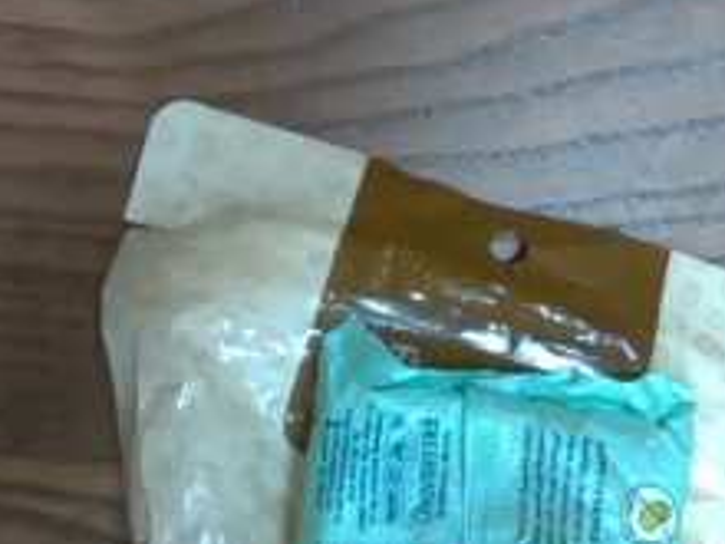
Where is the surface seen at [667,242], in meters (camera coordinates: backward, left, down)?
(-0.235, -0.069, -0.007)

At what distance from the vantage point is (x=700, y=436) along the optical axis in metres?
0.225

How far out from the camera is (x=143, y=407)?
0.217 m

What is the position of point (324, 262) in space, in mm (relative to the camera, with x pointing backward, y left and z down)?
(-221, 6, -2)

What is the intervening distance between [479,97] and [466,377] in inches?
2.56

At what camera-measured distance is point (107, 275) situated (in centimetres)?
23.8

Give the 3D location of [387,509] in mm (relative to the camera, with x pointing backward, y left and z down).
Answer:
(-198, -5, 44)

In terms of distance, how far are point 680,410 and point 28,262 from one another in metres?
0.138

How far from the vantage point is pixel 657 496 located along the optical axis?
0.654 feet

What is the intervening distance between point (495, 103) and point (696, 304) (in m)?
0.062

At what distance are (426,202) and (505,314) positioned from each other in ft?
0.097

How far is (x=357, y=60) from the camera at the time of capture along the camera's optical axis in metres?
0.236

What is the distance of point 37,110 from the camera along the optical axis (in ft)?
0.780

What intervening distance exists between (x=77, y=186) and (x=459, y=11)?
0.087m

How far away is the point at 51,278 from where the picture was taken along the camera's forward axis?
23.9cm

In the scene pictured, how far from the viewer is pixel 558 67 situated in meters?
0.235

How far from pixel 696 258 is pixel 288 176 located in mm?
91

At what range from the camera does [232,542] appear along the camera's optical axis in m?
0.209
